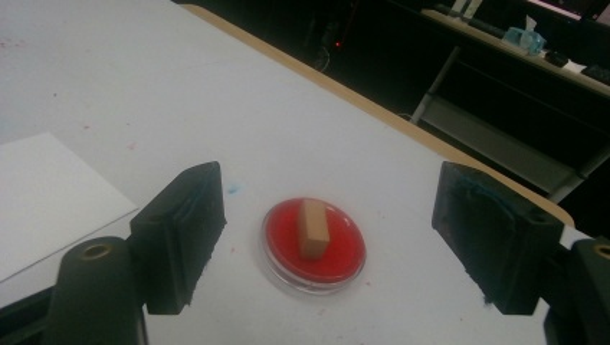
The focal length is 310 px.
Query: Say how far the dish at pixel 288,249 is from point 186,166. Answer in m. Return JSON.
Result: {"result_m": 0.120}
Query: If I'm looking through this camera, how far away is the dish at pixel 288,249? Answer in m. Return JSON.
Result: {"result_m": 0.213}
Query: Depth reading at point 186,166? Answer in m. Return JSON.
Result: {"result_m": 0.267}
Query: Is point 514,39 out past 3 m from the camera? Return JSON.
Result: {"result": false}
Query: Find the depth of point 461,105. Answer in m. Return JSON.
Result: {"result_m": 1.541}
